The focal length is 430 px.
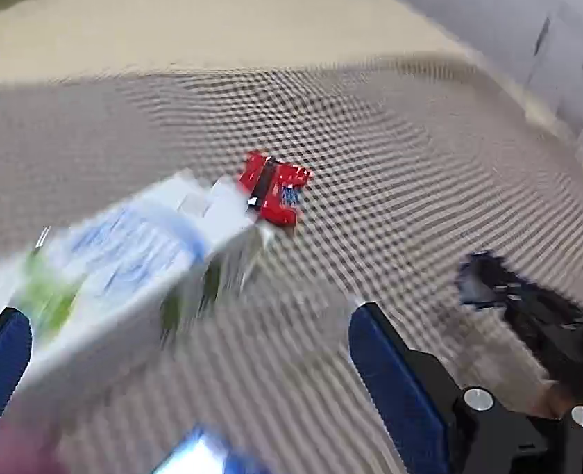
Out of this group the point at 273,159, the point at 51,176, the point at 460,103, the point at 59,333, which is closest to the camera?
the point at 59,333

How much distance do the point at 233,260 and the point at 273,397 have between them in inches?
3.93

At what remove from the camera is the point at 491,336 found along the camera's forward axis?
1.297ft

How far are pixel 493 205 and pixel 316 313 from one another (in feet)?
1.180

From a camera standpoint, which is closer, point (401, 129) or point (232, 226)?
point (232, 226)

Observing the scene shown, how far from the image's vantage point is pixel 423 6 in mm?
1597

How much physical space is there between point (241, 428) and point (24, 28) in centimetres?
64.1

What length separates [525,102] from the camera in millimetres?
871

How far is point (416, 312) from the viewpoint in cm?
38.4

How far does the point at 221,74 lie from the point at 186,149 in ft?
0.617

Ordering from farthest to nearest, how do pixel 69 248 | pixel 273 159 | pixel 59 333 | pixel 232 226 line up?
1. pixel 273 159
2. pixel 232 226
3. pixel 69 248
4. pixel 59 333

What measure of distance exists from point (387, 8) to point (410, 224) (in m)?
0.875

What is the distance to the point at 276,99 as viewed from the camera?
0.555 meters

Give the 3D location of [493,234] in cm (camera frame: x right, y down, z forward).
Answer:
(26.5, 0.3, 51.3)

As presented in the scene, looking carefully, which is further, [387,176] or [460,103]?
[460,103]

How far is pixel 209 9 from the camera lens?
733 millimetres

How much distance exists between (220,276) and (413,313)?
7.78 inches

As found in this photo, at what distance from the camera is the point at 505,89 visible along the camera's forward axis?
2.825 ft

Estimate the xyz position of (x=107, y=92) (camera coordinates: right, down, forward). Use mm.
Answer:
(-216, -173, 455)

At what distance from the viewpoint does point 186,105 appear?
48.3 cm

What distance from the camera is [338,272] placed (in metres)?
0.384

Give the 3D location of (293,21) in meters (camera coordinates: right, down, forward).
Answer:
(0.022, -0.435, 0.800)

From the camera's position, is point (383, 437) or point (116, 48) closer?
point (383, 437)
